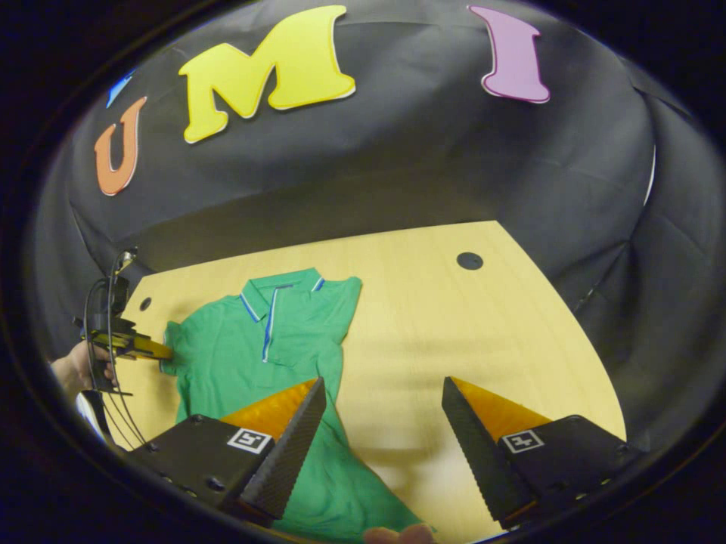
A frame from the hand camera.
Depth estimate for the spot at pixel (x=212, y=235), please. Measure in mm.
500 mm.
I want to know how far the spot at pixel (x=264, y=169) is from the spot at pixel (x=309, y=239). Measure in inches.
8.6 in.
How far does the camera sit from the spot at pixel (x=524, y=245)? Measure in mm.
514 mm.
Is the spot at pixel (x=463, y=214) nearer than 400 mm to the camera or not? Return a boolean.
False
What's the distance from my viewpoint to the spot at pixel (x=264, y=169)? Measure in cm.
39.0 cm.
